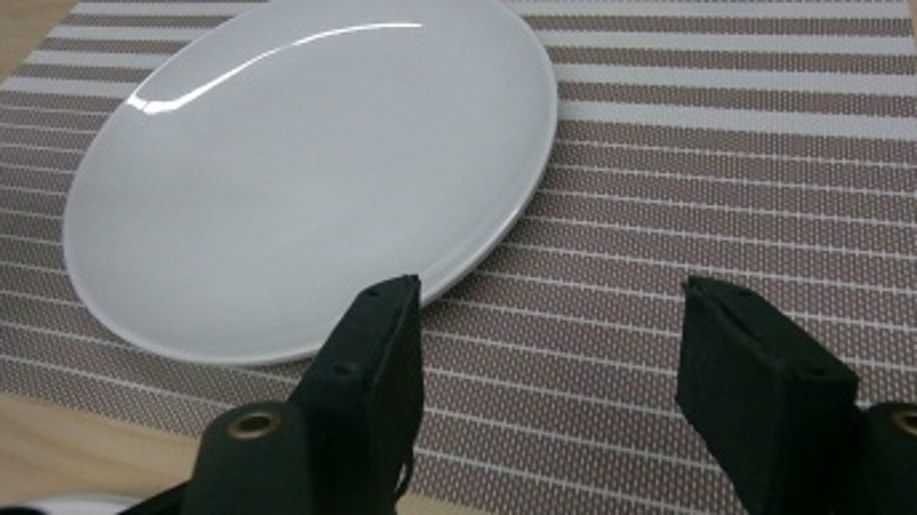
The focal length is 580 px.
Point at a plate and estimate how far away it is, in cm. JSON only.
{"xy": [313, 166], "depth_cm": 24.1}
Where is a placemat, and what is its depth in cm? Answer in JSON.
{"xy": [742, 172], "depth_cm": 20.7}
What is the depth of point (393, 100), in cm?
25.4
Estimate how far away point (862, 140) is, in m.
0.206
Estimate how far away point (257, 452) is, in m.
0.060
